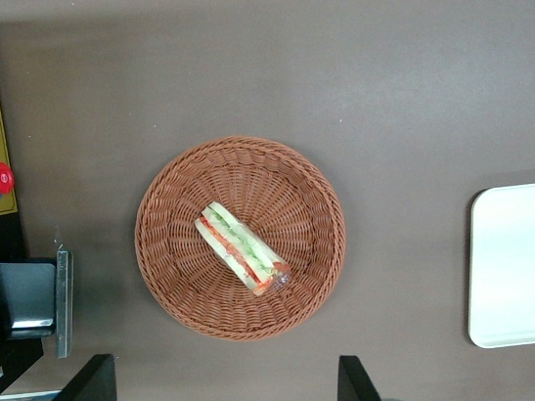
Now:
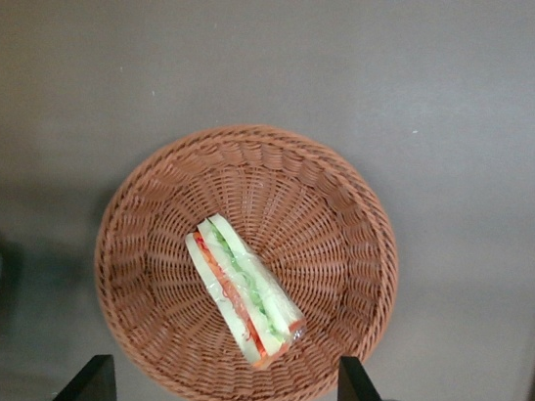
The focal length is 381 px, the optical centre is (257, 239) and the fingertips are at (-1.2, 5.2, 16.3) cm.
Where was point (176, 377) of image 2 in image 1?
[205, 322]
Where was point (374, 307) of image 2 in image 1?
[333, 247]
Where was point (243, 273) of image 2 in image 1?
[237, 236]
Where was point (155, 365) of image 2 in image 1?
[188, 316]
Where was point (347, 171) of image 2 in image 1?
[295, 156]
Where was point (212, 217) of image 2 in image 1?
[211, 204]
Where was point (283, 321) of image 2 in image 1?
[268, 260]
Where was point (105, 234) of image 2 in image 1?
[140, 228]
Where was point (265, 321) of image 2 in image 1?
[257, 263]
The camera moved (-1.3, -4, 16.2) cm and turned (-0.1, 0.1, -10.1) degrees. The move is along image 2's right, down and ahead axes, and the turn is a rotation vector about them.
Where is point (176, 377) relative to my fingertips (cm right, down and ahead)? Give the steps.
Match in image 1: (205, 322)
Lens distortion: small
Corrected for the turn = (205, 322) rotated by (0.1, -0.1, 10.1) degrees = (191, 311)
Disparity in y = 311 - 377 = -66 px
Pixels from centre = 311 - 239 = 72 px
Depth = (focal length × move down - pixels from centre × move ahead) / disparity = (381 × (-4) - 72 × 16.2) / (-66) = (-1524 - 1166.4) / (-66) = -2690.4 / (-66) = 40.8 cm
Right of the camera = (x - centre x) × depth / focal length = (176 - 257) × 40.8 / 381 = -8.7 cm
Down from the camera = (y - centre y) × depth / focal length = (377 - 239) × 40.8 / 381 = 14.8 cm
From the fingertips = (right, down, depth) - fingertips = (-8.7, 14.8, 40.8) - (-1.2, 5.2, 16.3) = (-7.5, 9.6, 24.5) cm
Would the fingertips close on that exact spot? no
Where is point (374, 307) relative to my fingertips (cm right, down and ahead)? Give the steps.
Match in image 1: (333, 247)
Lens distortion: small
Corrected for the turn = (333, 247) rotated by (0.1, -0.1, 10.1) degrees = (330, 259)
Disparity in y = 259 - 307 = -48 px
Pixels from centre = 259 - 239 = 20 px
Depth = (focal length × move down - pixels from centre × move ahead) / disparity = (381 × (-4) - 20 × 16.2) / (-48) = (-1524 - 324) / (-48) = -1848 / (-48) = 38.5 cm
Right of the camera = (x - centre x) × depth / focal length = (374 - 257) × 38.5 / 381 = 11.8 cm
Down from the camera = (y - centre y) × depth / focal length = (307 - 239) × 38.5 / 381 = 6.9 cm
From the fingertips = (right, down, depth) - fingertips = (11.8, 6.9, 38.5) - (-1.2, 5.2, 16.3) = (13.0, 1.7, 22.2) cm
Would the fingertips close on that exact spot? no
